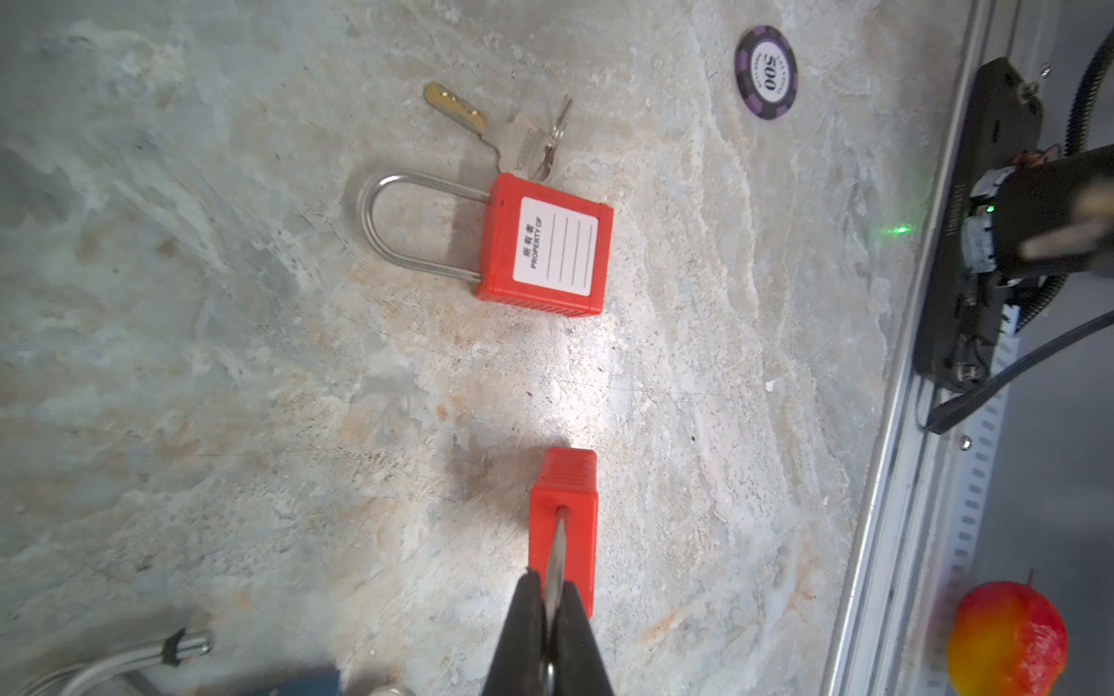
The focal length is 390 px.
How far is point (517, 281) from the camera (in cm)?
13.4
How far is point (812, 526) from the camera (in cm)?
22.9
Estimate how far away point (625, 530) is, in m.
0.181
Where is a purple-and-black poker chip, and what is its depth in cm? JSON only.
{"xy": [763, 59], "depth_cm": 19.3}
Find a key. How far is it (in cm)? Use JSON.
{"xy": [524, 143], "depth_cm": 15.1}
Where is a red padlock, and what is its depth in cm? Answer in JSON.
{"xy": [547, 230], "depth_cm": 13.7}
